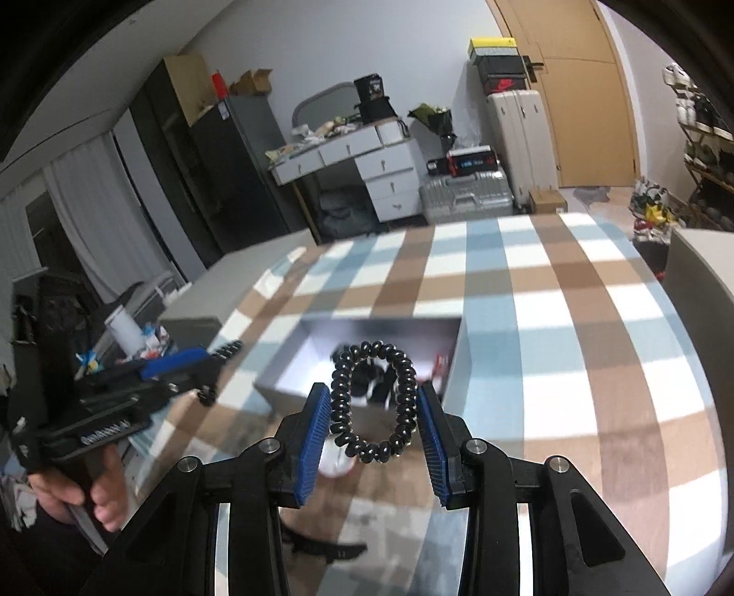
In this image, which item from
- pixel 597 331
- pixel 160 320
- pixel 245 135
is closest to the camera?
pixel 597 331

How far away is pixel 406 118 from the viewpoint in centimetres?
158.8

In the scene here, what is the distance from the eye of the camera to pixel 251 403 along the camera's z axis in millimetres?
325

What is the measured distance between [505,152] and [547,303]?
4.695 ft

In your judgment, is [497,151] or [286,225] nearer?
[497,151]

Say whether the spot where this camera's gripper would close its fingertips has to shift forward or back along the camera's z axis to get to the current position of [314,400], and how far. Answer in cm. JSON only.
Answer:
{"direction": "back", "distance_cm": 2.6}

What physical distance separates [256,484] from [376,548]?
163mm

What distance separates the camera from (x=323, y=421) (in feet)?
0.34

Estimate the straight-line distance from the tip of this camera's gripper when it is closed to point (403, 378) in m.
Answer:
0.01

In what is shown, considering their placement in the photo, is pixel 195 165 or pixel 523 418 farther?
pixel 195 165

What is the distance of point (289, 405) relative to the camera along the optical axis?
0.24 metres

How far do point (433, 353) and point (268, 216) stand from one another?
6.732 ft

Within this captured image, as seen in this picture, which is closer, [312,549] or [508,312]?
[312,549]

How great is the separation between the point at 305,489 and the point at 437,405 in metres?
0.06

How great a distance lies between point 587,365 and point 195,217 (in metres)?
2.94

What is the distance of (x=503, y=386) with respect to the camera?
230 millimetres

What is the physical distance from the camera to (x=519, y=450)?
0.588 feet

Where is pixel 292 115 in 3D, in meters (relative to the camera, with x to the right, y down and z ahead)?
(-0.646, -1.603, 1.747)

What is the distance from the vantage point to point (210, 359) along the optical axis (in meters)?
0.17

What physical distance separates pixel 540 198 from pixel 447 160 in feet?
1.76

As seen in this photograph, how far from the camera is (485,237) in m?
0.45

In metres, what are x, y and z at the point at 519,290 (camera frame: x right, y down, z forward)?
(0.181, -0.035, 0.320)

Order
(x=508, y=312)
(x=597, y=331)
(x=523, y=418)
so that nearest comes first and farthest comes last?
(x=523, y=418) → (x=597, y=331) → (x=508, y=312)

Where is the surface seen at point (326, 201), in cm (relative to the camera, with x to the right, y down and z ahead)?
(-35.5, -86.7, 195.9)

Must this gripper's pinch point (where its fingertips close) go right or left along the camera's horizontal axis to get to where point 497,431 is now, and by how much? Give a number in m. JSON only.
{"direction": "right", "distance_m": 0.098}

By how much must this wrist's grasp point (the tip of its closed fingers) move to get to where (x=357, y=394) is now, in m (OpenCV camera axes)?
(-0.018, 0.040, 0.147)

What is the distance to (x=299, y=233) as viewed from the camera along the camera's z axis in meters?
0.71
